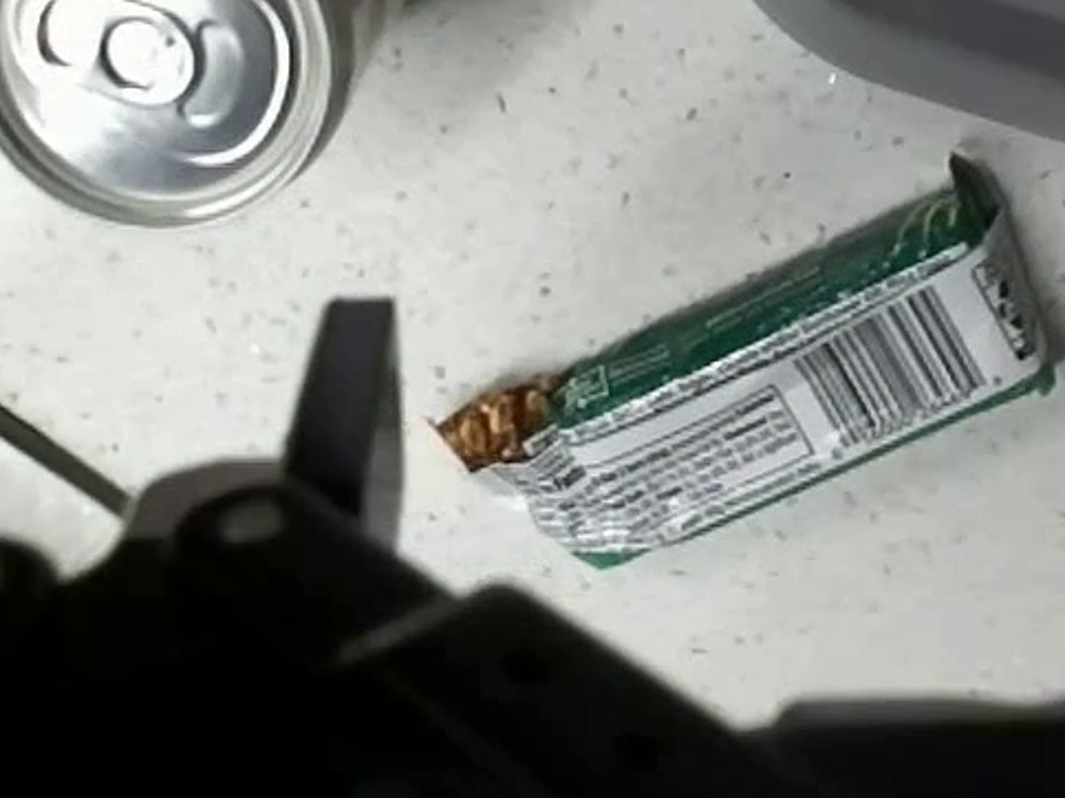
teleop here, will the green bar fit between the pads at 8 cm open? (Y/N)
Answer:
Y
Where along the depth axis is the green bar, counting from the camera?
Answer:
~33.0 cm
